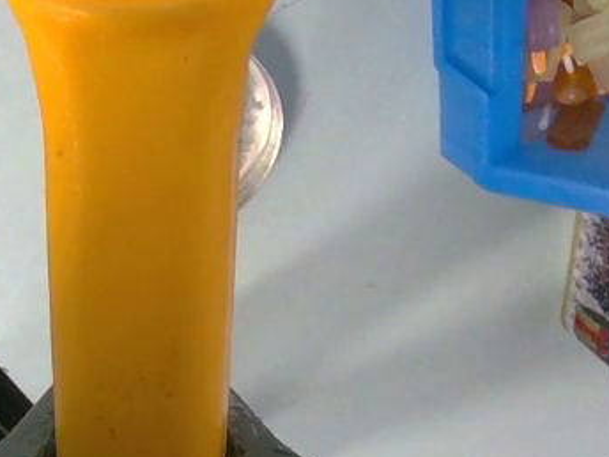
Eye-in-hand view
Checking: how far is the orange scoop @ [137, 192] from my camera right now in cm?
8.3 cm
Checking: how far is the surface at [195, 438] from my camera right now in cm?
9.2 cm
Checking: how far is the surface at [542, 422] from my camera right now in cm?
52.5 cm
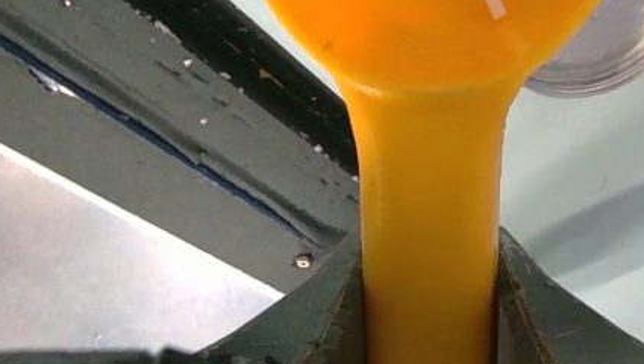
Checking: how far is the surface at [464, 281] from my camera right now in cm?
10.2 cm
Checking: how far is the surface at [381, 164] from my camera right now in cm?
9.9 cm
Checking: how far is the surface at [485, 38] from my camera right now in cm?
9.2 cm
